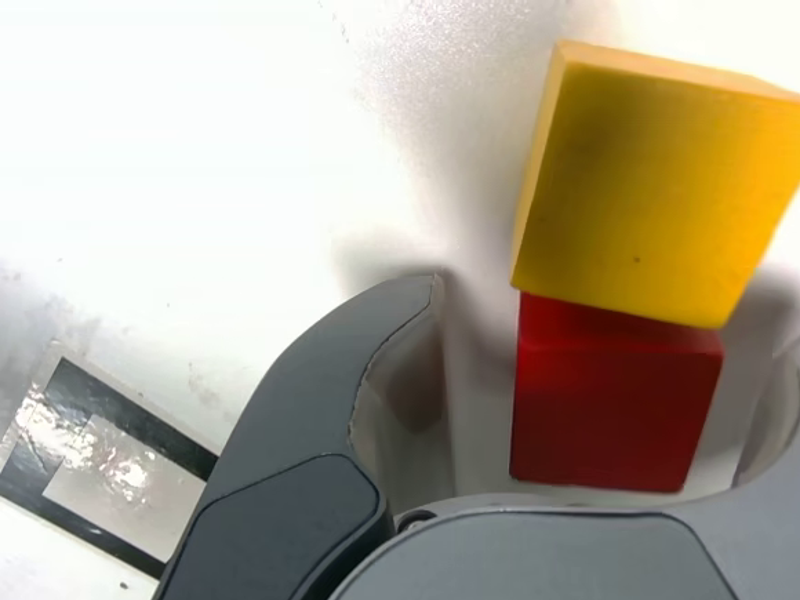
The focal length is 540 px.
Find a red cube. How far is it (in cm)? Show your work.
Pixel: (615, 399)
Endpoints: (514, 386), (709, 406)
Apparent size = √((709 − 514)² + (406 − 386)²) = 196 px
Physical size ≈ 3.9 cm
Distance from the camera = focal length × physical size ÷ apparent size = 540 × 3.9 ÷ 196 = 10.7 cm
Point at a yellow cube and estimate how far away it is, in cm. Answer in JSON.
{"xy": [662, 185], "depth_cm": 8.5}
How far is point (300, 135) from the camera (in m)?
0.131
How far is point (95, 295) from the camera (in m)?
0.168
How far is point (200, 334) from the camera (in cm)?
17.0
